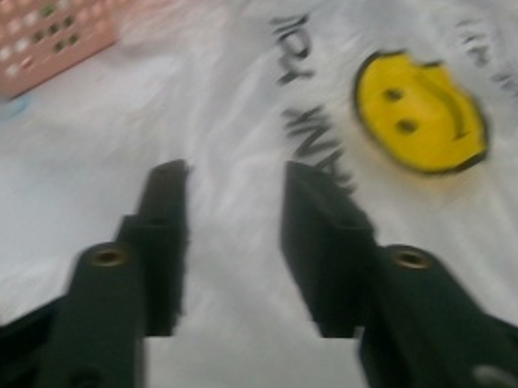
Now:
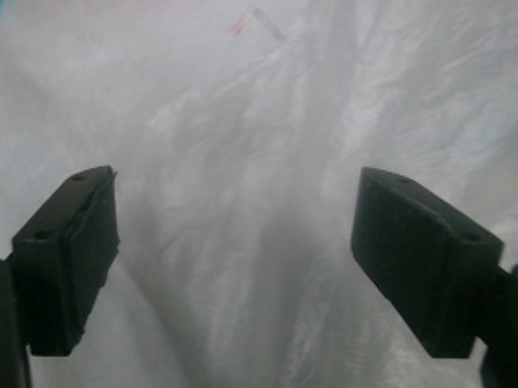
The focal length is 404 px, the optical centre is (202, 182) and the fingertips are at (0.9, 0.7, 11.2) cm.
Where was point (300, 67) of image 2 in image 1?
[179, 91]
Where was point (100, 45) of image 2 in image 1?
[83, 105]
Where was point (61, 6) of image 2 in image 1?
[58, 94]
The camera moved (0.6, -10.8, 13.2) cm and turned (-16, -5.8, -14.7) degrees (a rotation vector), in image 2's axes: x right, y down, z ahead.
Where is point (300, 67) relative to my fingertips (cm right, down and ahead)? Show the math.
Same point in image 1: (179, 91)
Lens distortion: small
With the camera's turn undone = (179, 91) rotated by (16, 5.8, 14.7) degrees = (262, -36)
Shift in y = -36 - 67 = -103 px
Pixels from centre = -36 - 182 = -218 px
Depth = (focal length × move down - pixels from centre × move ahead) / shift = (404 × (-10.8) - (-218) × 13.2) / (-103) = (-4363.2 - (-2877.6)) / (-103) = -1485.6 / (-103) = 14.4 cm
Right of the camera = (x - centre x) × depth / focal length = (300 - 202) × 14.4 / 404 = 3.5 cm
Down from the camera = (y - centre y) × depth / focal length = (67 - 182) × 14.4 / 404 = -4.1 cm
From the fingertips = (right, down, depth) - fingertips = (3.5, -4.1, 14.4) - (0.9, 0.7, 11.2) = (2.6, -4.8, 3.2) cm
Between the fingers? no
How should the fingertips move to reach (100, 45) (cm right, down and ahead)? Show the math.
Same point in image 1: (83, 105)
Lens distortion: small
With the camera's turn undone = (83, 105) rotated by (16, 5.8, 14.7) degrees = (156, -44)
Shift in y = -44 - 45 = -89 px
Pixels from centre = -44 - 182 = -226 px
Depth = (focal length × move down - pixels from centre × move ahead) / shift = (404 × (-10.8) - (-226) × 13.2) / (-89) = (-4363.2 - (-2983.2)) / (-89) = -1380 / (-89) = 15.5 cm
Right of the camera = (x - centre x) × depth / focal length = (100 - 202) × 15.5 / 404 = -3.9 cm
Down from the camera = (y - centre y) × depth / focal length = (45 - 182) × 15.5 / 404 = -5.3 cm
From the fingertips = (right, down, depth) - fingertips = (-3.9, -5.3, 15.5) - (0.9, 0.7, 11.2) = (-4.8, -6.0, 4.3) cm
Between the fingers? no
